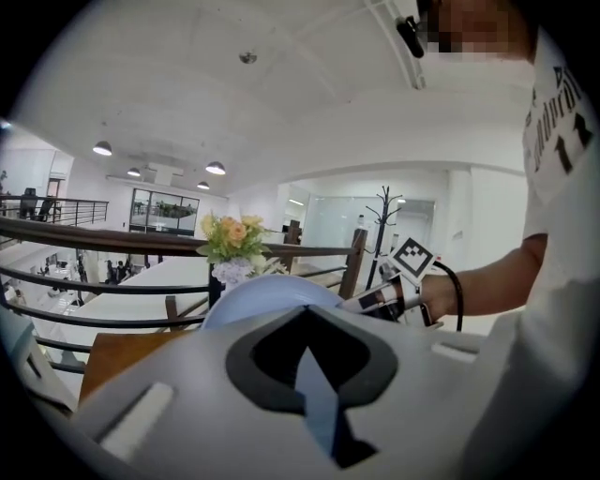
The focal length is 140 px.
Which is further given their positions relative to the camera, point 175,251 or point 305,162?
point 305,162

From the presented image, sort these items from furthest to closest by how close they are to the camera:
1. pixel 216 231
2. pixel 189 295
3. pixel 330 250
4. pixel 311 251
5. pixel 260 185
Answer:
1. pixel 260 185
2. pixel 189 295
3. pixel 330 250
4. pixel 311 251
5. pixel 216 231

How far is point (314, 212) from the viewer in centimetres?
465.9

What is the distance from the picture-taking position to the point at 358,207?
3.741 meters

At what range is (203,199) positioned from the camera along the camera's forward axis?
578.2cm

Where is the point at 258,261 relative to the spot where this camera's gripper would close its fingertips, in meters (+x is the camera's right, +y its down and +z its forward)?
(-0.142, 0.018, 0.298)

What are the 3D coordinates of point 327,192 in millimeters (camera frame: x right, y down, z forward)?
(794, -1444, 4385)

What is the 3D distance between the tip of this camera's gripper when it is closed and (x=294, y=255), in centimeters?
85.1

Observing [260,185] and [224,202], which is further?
[224,202]

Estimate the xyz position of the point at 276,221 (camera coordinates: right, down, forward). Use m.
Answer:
(-0.699, -0.408, 3.605)

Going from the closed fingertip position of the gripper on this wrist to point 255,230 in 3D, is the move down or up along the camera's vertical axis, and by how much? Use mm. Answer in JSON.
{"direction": "up", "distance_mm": 72}

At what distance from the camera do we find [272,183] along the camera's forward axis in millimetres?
3380

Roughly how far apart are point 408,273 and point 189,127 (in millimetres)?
4972

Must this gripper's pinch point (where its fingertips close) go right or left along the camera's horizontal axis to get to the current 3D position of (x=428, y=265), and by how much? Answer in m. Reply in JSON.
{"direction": "right", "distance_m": 0.184}

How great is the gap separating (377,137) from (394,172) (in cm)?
168.1

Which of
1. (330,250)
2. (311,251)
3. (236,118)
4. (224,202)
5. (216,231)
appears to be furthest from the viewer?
(224,202)

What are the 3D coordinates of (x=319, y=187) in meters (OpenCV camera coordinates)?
(0.509, -1.583, 4.258)

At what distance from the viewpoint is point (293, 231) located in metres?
2.724

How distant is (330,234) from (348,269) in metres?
2.669

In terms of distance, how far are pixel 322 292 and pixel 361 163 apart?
2002mm

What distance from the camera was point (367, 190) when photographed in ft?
11.468

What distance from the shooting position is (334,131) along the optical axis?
2039 mm

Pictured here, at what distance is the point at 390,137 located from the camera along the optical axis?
143.2 centimetres

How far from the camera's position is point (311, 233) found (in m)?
4.652

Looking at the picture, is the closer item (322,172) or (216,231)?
(216,231)

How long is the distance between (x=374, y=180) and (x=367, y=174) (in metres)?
0.259

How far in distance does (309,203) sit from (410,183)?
2911 mm
